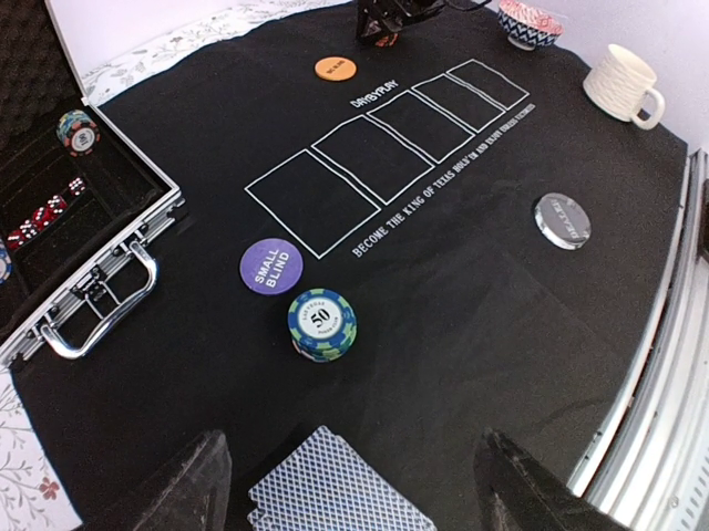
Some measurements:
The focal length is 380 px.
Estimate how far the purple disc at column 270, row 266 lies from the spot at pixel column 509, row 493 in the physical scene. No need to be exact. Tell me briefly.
About 9 inches, straight-line.
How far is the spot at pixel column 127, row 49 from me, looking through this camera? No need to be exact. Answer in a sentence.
I'd say 17 inches.
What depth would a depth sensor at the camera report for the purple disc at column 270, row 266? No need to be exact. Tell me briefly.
Around 11 inches.
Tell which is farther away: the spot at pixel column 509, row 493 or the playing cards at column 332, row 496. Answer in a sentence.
The playing cards at column 332, row 496 sit farther back.
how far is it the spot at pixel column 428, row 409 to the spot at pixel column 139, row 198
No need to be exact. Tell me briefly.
Just about 11 inches.
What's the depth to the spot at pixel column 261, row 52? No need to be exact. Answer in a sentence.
It's roughly 17 inches from the lens.
